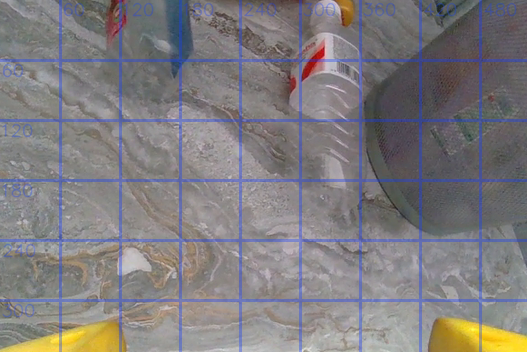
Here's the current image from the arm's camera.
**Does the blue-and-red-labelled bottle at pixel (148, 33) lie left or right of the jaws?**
left

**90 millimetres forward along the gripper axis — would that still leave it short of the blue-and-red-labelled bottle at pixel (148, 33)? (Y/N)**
Y

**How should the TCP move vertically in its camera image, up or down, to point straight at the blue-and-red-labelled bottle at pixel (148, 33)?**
up

